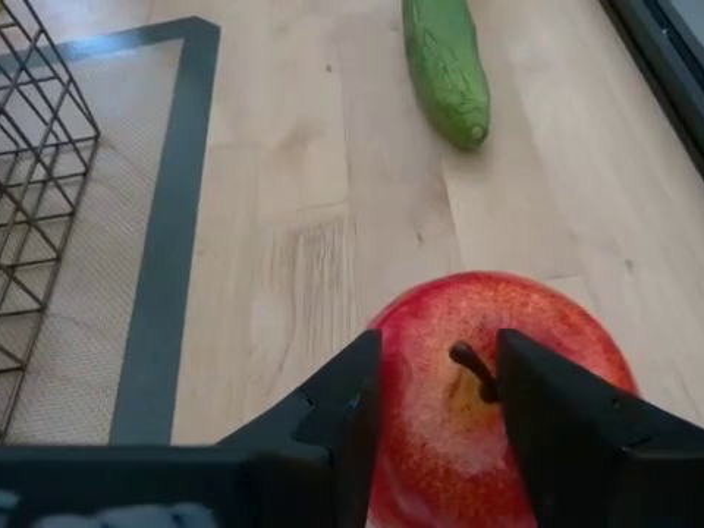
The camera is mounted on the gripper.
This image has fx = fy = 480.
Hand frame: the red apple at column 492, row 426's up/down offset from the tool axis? Move 1.1 cm down.
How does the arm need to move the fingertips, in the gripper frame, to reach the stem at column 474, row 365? Shift 0.8 cm right, 0.1 cm down and 0.6 cm back.
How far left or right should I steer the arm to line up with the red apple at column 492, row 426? About 1.1 cm right, I think.
